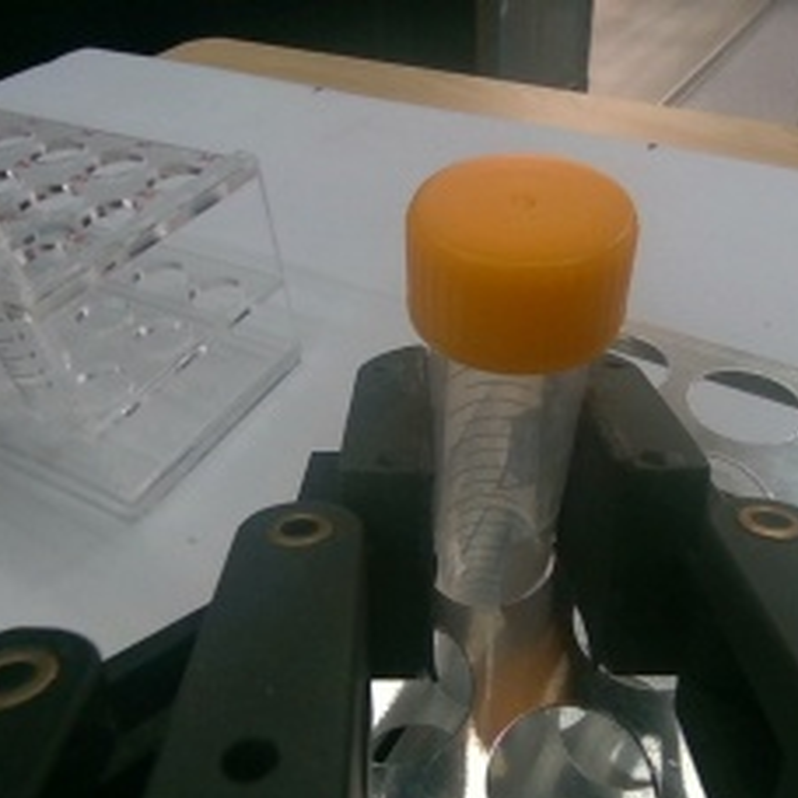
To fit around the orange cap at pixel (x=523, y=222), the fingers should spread 1.7 cm.
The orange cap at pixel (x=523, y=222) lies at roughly 5.8 cm from the camera.
